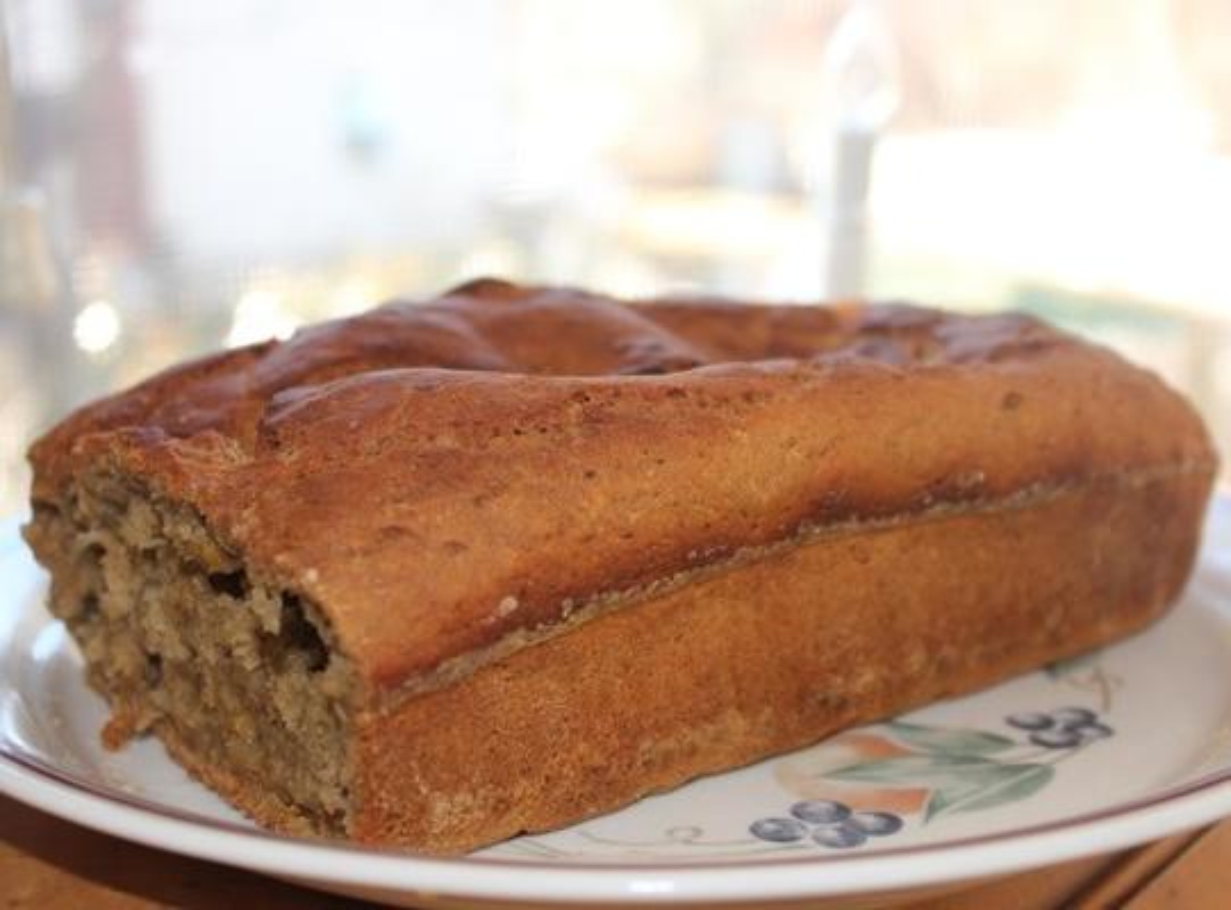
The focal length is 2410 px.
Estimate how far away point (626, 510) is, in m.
0.378
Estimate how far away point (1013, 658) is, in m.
0.448
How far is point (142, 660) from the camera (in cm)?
40.9
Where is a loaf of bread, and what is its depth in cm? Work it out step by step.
Position in the image: (599, 544)
Edges: (53, 599), (1209, 481)
Size in the image = sqrt((1209 - 53)**2 + (599 - 481)**2) = 1162 px
Real size ~ 19.0 cm
Depth = focal length * real size / size in the image = 2410 * 19.0 / 1162 = 39.4 cm
